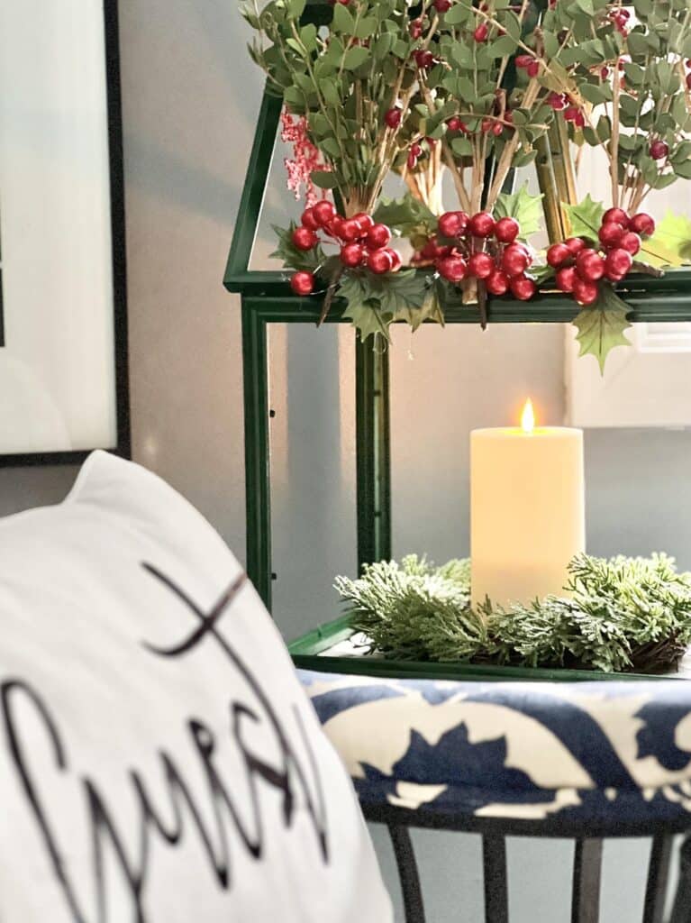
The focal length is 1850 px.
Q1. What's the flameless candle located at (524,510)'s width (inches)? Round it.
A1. 3 in.

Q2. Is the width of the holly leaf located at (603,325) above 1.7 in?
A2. No.

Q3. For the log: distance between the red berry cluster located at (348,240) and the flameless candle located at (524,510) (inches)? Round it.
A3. 8 in.

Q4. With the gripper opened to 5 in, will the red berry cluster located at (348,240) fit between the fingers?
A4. Yes.

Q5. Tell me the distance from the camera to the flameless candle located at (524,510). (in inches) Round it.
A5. 47 in.

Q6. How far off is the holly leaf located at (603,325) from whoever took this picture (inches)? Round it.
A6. 43 in.

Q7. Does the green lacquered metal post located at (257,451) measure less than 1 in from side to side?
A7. Yes.

